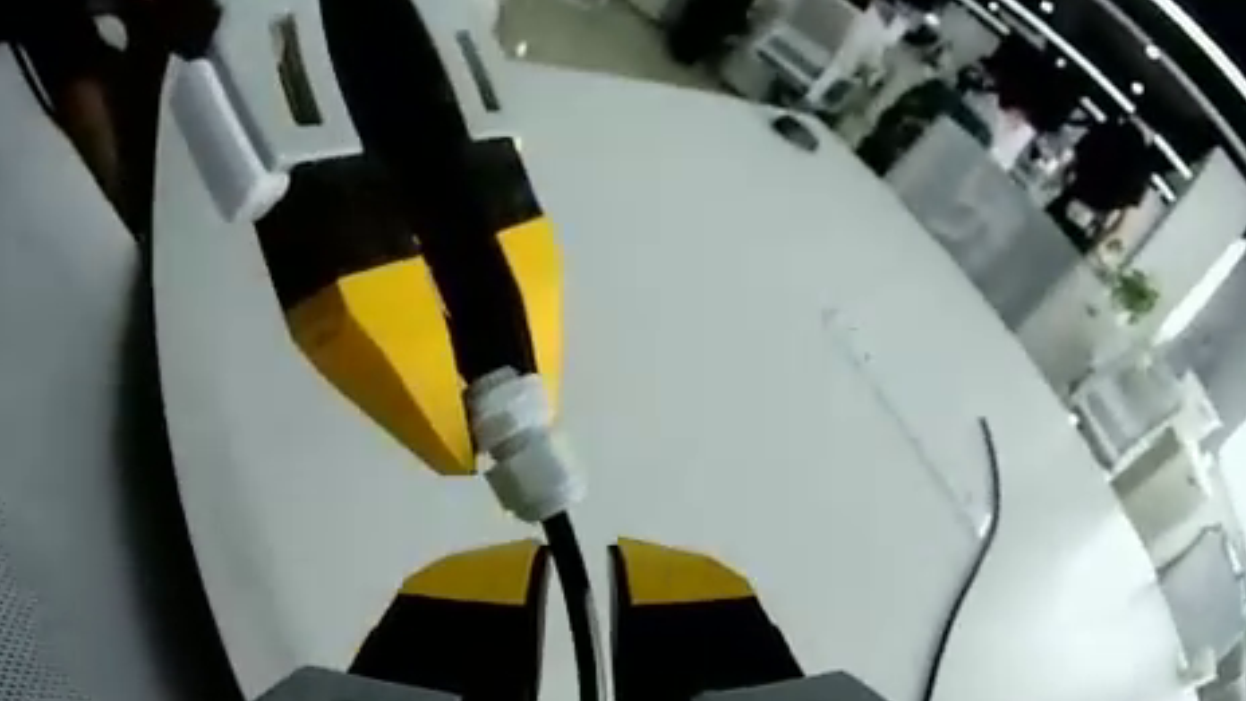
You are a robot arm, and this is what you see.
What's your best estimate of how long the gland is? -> 1.3 inches
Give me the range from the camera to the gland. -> 4.4 inches
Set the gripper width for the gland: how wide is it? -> 0.7 inches
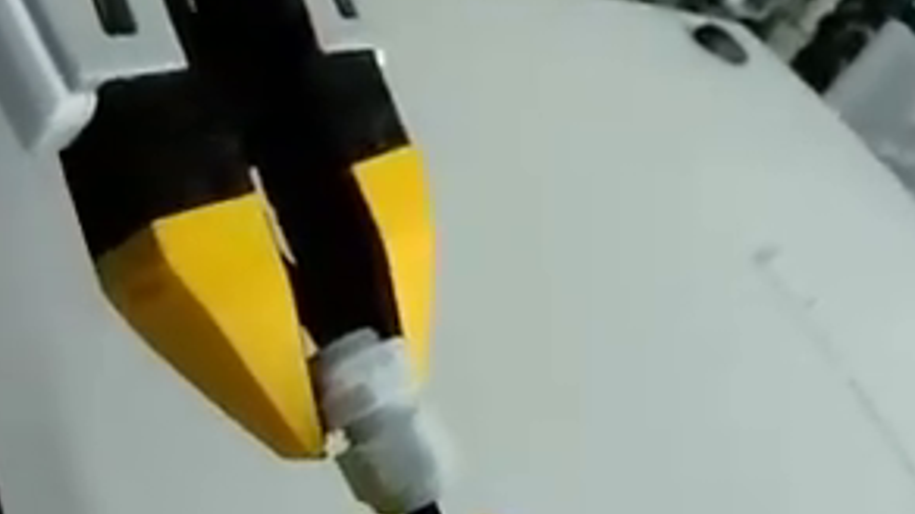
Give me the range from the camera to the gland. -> 4.2 inches
